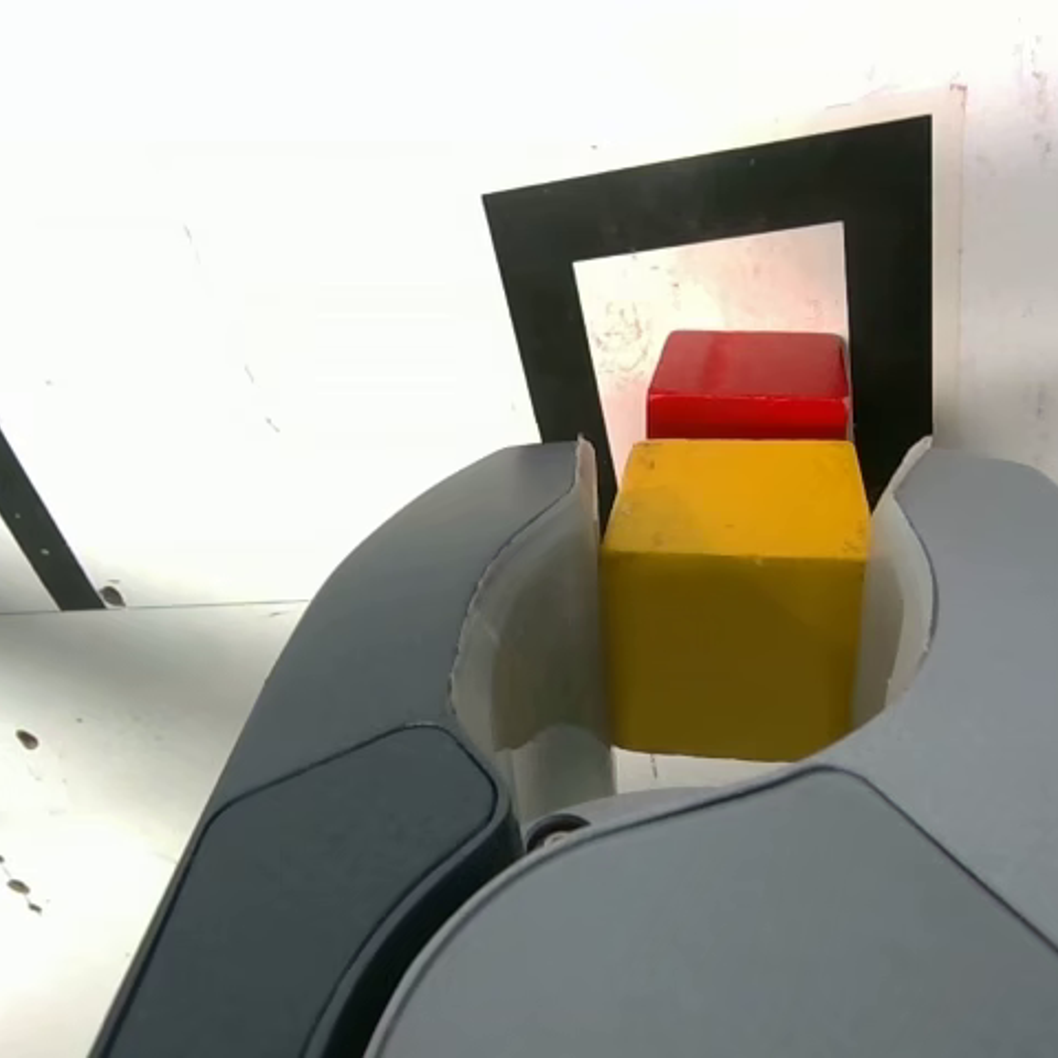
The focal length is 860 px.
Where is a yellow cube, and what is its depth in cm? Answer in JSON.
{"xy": [737, 538], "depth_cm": 12.5}
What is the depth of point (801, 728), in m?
0.128
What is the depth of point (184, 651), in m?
0.298
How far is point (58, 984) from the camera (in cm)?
45.7
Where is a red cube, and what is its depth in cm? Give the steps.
Position in the image: (726, 384)
Edges: (651, 384), (849, 386)
Size in the image = sqrt((849 - 651)^2 + (386 - 384)^2) = 198 px
True size: about 3.9 cm
Depth = focal length * true size / size in the image = 860 * 3.9 / 198 = 16.9 cm
